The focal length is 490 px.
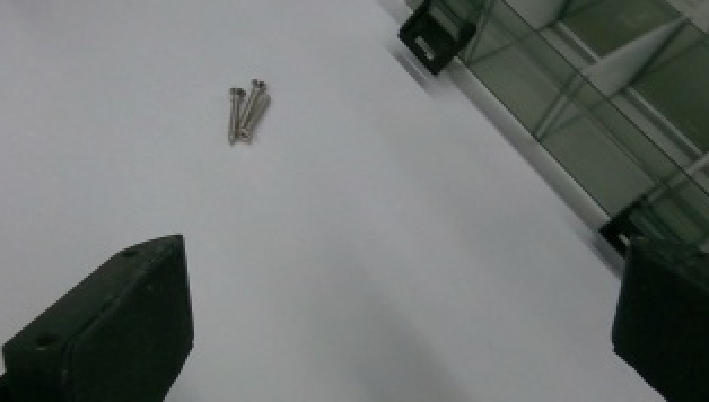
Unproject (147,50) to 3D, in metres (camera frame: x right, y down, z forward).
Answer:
(-0.089, -0.064, 0.214)

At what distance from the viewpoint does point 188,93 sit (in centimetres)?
20.5

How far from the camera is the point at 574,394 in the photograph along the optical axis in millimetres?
161

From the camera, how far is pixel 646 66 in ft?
0.707

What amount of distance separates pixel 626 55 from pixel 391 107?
0.092 m

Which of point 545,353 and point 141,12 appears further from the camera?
point 141,12

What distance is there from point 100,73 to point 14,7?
55 mm

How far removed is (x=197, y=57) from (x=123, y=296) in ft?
0.549

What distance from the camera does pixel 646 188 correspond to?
0.557 feet

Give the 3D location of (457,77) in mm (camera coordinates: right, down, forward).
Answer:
(47, -56, 225)

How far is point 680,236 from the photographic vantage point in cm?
16.4

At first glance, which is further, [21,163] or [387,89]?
[387,89]

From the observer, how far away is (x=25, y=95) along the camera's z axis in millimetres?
196

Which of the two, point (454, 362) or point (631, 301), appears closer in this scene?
point (631, 301)

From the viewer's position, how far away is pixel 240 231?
0.582 feet

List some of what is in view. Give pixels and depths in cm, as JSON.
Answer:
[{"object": "compartment box", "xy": [671, 80], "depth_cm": 21.3}]

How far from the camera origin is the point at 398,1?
246 millimetres
